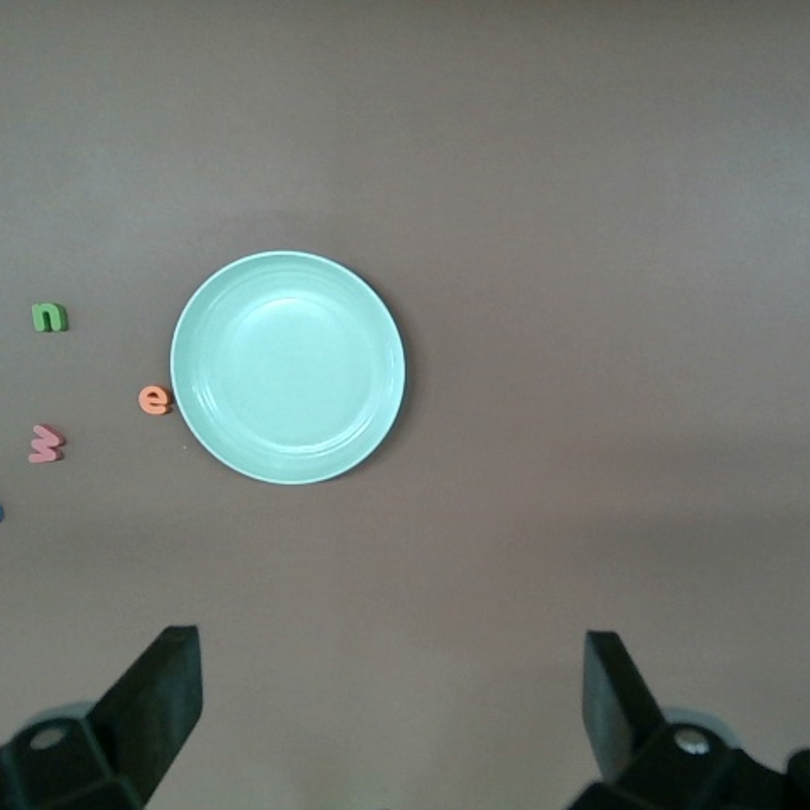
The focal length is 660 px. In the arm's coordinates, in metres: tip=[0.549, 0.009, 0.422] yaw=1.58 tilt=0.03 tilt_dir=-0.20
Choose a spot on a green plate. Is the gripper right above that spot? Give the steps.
Green plate: at (287, 370)
Spot straight below the gripper: (427, 406)
Error right in the picture: about -0.123 m
Error up in the picture: about 0.035 m
Picture right, in the arm's axes = (cos(yaw), sin(yaw)) = (cos(1.58), sin(1.58)) = (-0.009, 1.000)
Picture up, in the arm's axes = (-sin(yaw), cos(yaw)) = (-1.000, -0.009)
Move = error right * picture right + error up * picture up = -0.123 * (-0.009, 1.000) + 0.035 * (-1.000, -0.009) = (-0.034, -0.123) m
Goal = tip + move = (0.549, 0.009) + (-0.034, -0.123) = (0.515, -0.114) m
Length of the move = sqrt((-0.034)^2 + (-0.123)^2) = 0.128 m
Lined up (within 0.02 m)? 0.128 >= 0.02, so no
